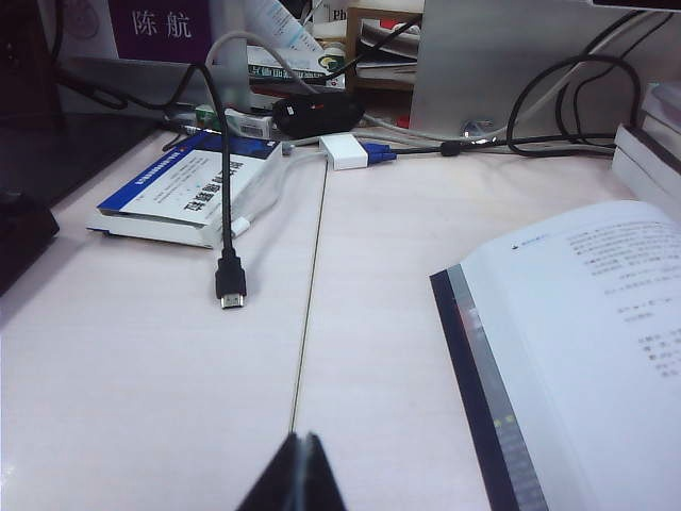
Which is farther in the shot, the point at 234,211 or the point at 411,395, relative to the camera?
the point at 234,211

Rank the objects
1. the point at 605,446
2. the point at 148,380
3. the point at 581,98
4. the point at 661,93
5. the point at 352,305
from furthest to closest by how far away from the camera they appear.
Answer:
the point at 581,98
the point at 661,93
the point at 352,305
the point at 148,380
the point at 605,446

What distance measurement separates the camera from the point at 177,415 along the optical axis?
0.254 metres

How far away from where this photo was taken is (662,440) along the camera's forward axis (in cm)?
20.6

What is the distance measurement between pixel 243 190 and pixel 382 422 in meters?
0.246

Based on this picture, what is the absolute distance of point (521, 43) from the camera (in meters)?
0.537

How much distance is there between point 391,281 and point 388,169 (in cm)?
20.3

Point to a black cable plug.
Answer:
(231,289)

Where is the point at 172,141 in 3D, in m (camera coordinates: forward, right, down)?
(0.538, -0.196, -0.129)

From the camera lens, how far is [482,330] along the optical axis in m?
0.301

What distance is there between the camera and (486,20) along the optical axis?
1.734 ft

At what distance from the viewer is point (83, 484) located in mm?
221

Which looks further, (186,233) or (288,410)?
(186,233)

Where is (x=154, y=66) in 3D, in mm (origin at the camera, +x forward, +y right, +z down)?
(548, -220, -215)

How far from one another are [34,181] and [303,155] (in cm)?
25.2

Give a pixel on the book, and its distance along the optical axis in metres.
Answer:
[585,320], 0.266 metres

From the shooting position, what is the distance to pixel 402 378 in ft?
0.929

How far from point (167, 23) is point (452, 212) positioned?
0.365m

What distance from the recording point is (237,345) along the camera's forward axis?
297mm

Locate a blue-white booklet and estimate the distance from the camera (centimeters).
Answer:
(193, 192), 40.5 centimeters
